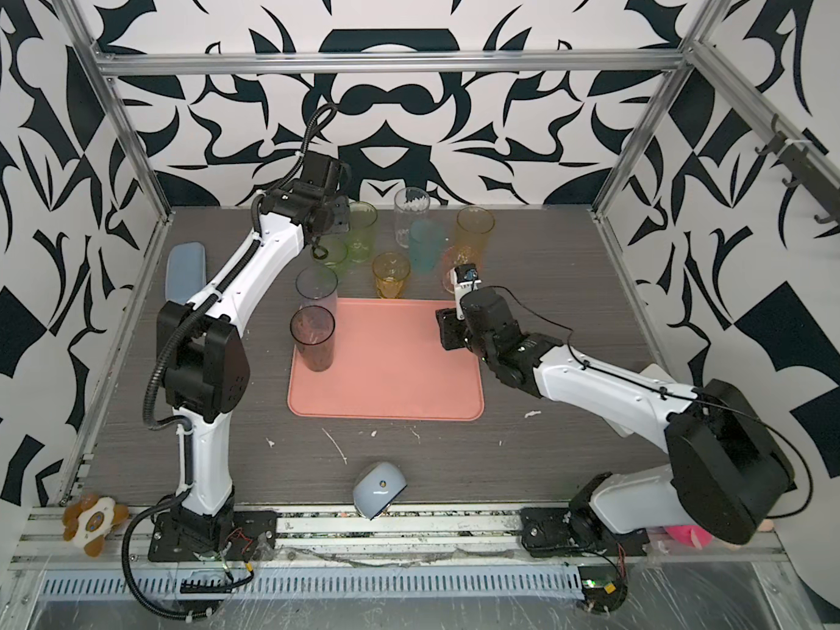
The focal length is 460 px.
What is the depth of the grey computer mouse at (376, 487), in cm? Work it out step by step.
Actual size: about 9.2 cm
Endpoints: (355, 508), (397, 466)
Size in pixels = sqrt((397 - 355)^2 + (508 - 466)^2) = 59 px
Distance from the camera = focal length * actual size / size in pixels = 460 * 9.2 / 59 = 71.7 cm
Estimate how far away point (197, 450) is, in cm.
58.1
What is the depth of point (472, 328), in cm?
70.6
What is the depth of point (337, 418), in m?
0.859
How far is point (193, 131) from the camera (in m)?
1.100
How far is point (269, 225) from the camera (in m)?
0.623
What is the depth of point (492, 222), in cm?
103.0
